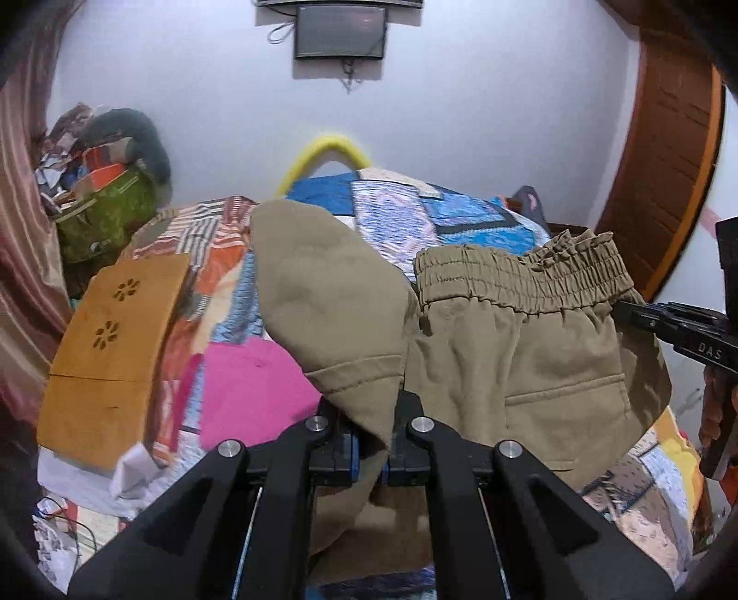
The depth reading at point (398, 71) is 102.6 cm.
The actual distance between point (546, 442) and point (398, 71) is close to 146.6 cm.
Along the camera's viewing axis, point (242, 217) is 77.6 cm out.
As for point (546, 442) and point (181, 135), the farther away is point (181, 135).
